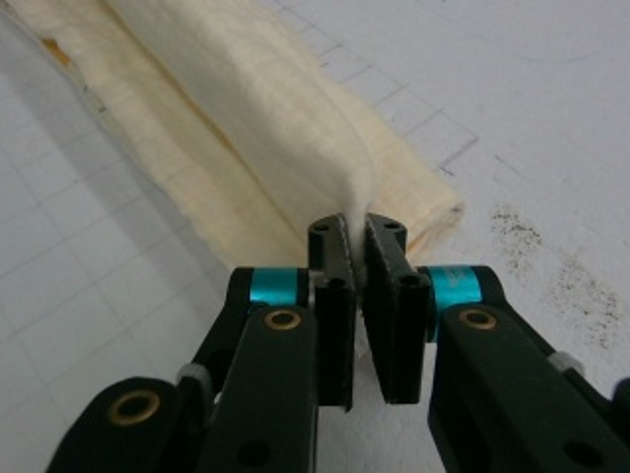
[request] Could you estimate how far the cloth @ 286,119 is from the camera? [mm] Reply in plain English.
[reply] The cloth @ 286,119 sits 113 mm from the camera.
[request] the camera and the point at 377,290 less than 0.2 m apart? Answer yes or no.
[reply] Yes.
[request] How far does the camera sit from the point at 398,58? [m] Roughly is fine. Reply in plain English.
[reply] The depth of the point at 398,58 is 0.20 m.
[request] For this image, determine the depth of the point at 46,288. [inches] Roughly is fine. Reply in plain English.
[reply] The z-distance from the camera to the point at 46,288 is 5 in.
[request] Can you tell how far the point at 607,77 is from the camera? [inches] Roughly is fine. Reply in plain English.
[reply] The point at 607,77 lies at roughly 8 in from the camera.
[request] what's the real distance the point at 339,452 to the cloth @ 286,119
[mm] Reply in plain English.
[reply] Measured in 3D, the distance from the point at 339,452 to the cloth @ 286,119 is 86 mm.
